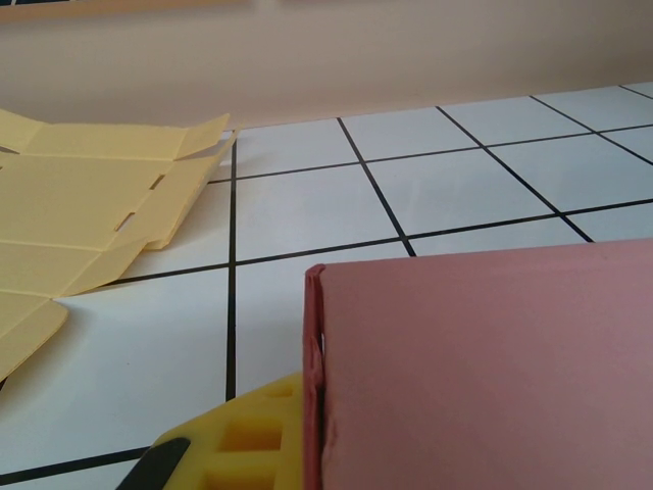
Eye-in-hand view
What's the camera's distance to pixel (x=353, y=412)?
6.1 centimeters, roughly.
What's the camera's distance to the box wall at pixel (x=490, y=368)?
6.7 centimeters, roughly.
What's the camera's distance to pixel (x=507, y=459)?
5.4 centimeters, roughly.
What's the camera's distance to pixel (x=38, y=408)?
16.3 centimeters, roughly.
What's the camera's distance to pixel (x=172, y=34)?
36.0 centimeters, roughly.
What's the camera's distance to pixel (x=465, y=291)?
8.1 centimeters, roughly.
